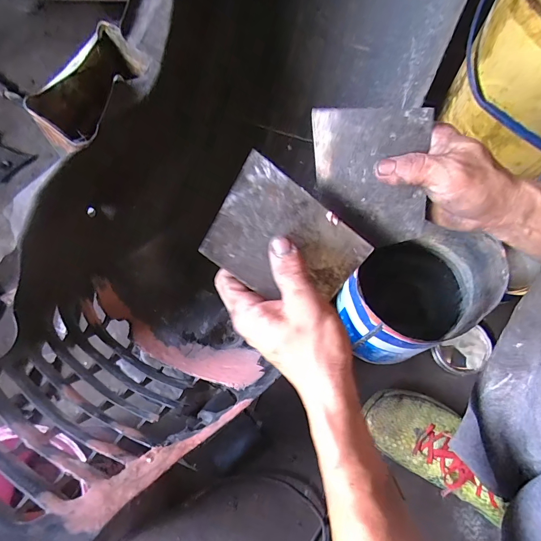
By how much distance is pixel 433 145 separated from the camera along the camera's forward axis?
0.286 metres

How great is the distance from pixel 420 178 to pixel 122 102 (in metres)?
0.362

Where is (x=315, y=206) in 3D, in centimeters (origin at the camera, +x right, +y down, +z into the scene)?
(3.5, -4.8, 28.7)

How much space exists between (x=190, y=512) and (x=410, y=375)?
39.3 cm

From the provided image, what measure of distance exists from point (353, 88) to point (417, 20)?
12.2cm

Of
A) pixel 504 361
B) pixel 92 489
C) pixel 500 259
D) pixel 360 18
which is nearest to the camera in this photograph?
pixel 92 489

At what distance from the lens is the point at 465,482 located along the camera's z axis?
419 mm

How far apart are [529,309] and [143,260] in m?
0.479

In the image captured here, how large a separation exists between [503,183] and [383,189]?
0.085 m

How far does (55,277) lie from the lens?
0.450 m

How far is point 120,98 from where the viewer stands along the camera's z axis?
1.456 feet

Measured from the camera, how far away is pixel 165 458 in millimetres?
284

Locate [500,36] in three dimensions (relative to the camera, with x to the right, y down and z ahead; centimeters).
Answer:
(28.1, -28.3, 48.0)

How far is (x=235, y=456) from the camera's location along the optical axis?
19.41 inches

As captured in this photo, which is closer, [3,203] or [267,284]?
[267,284]

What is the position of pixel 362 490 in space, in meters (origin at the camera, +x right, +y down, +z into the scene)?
(0.063, 0.150, 0.227)

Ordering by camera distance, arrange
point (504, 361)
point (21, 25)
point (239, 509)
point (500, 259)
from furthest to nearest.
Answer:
point (21, 25) → point (239, 509) → point (500, 259) → point (504, 361)

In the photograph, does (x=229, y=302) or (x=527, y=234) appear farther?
(x=527, y=234)

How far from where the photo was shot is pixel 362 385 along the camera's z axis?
570mm

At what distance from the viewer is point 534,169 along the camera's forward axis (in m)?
0.551

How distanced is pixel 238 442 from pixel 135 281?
28.7cm

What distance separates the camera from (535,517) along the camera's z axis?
0.298 meters
